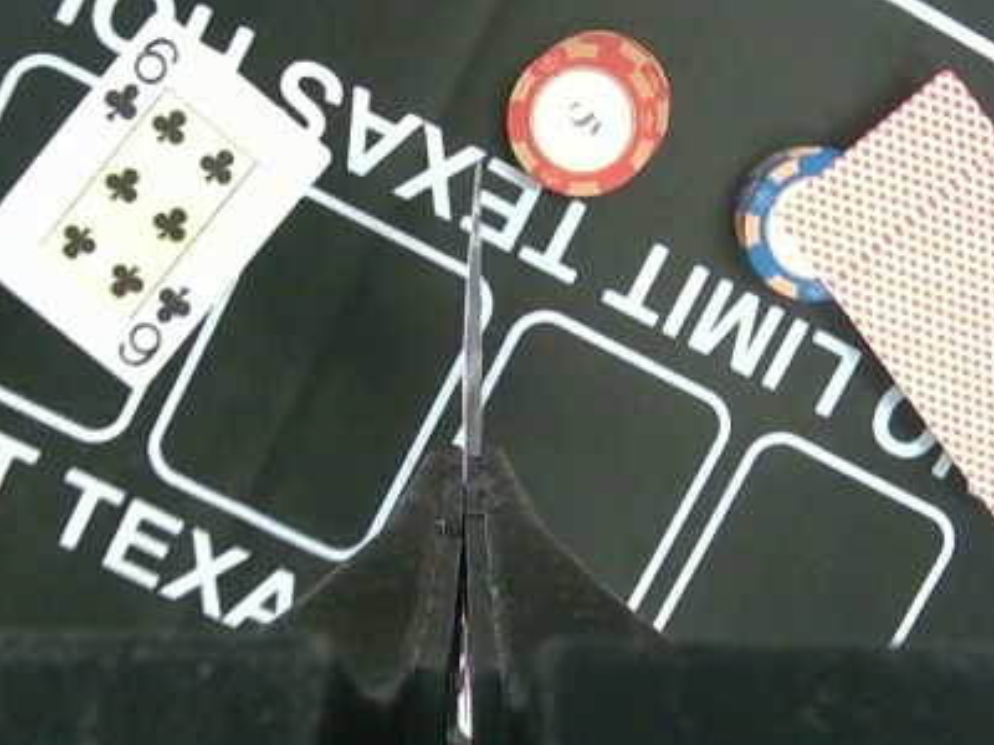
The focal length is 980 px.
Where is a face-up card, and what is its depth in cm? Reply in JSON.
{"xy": [172, 172], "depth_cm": 27.3}
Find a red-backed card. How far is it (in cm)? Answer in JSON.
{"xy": [948, 254], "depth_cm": 26.7}
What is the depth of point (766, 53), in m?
0.28
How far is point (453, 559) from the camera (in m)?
0.10
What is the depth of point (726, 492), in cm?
28.9
